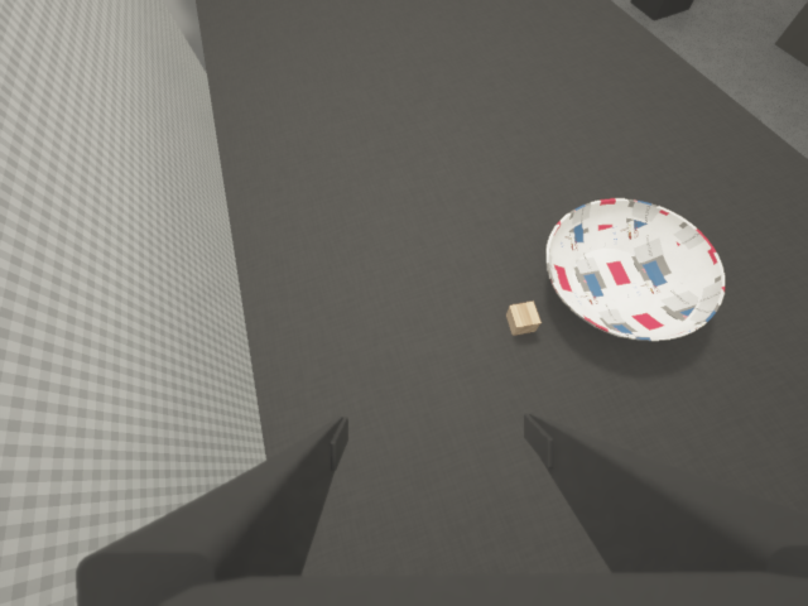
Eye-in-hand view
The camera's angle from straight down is 26 degrees.
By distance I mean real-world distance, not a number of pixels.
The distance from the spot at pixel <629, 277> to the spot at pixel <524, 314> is 11.9 cm.
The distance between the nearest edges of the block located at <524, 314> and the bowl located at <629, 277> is 2.2 cm.
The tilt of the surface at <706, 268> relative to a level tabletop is 59 degrees.
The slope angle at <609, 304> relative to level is 0 degrees.
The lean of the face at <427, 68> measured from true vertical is 90 degrees.
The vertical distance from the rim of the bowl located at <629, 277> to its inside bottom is 3.5 cm.
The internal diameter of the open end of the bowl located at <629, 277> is 14.1 cm.
